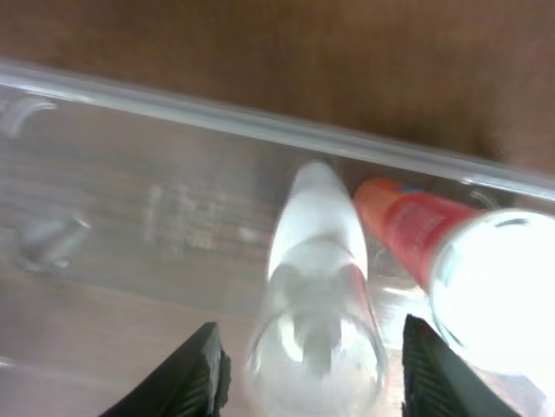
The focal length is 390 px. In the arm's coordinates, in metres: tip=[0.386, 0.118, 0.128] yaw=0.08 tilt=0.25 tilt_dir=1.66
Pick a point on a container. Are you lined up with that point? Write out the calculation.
Container: pixel (53, 145)
Where the gripper would land: (298, 220)
Error right in the picture ≈ -0.139 m
Error up in the picture ≈ 0.043 m
Picture right, in the arm's axes = (cos(yaw), sin(yaw)) = (cos(0.08), sin(0.08)) = (0.997, 0.080)
Picture up, in the arm's axes = (-sin(yaw), cos(yaw)) = (-0.080, 0.997)
Move = error right · picture right + error up · picture up = -0.139 · (0.997, 0.080) + 0.043 · (-0.080, 0.997) = (-0.142, 0.032) m
Target = tip + move = (0.386, 0.118) + (-0.142, 0.032) = (0.244, 0.150) m
Distance to move = √((-0.142)² + 0.032²) = 0.146 m
Lined up (within 0.02 m)? 0.146 ≥ 0.02, so no
